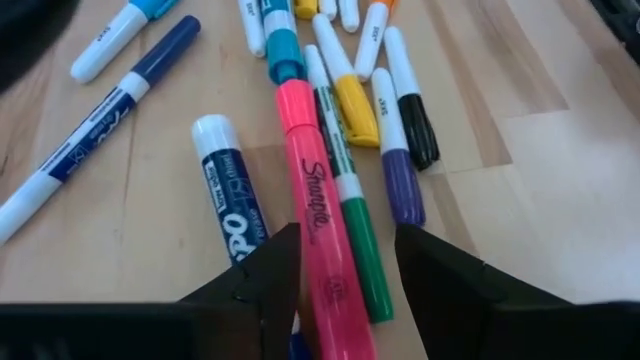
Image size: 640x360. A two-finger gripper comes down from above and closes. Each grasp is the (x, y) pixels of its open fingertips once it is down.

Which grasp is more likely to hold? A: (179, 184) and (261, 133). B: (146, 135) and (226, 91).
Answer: A

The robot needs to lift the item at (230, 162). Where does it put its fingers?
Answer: [[194, 118], [263, 284]]

